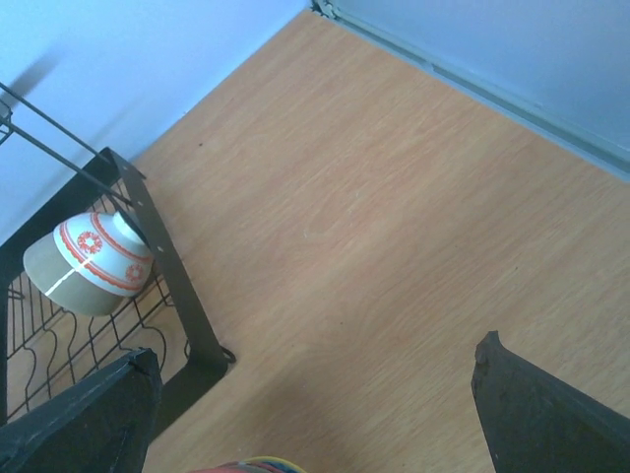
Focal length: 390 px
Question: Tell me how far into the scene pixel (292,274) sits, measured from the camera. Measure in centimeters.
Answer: Roughly 38.9 cm.

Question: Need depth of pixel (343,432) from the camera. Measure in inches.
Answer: It's roughly 11.7 in from the lens.

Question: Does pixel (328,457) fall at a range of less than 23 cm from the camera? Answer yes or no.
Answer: No.

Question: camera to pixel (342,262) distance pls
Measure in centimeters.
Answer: I'd say 36.9 cm.

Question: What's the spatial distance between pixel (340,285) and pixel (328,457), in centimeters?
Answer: About 14.0 cm.

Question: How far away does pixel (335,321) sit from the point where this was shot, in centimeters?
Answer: Depth: 34.4 cm.

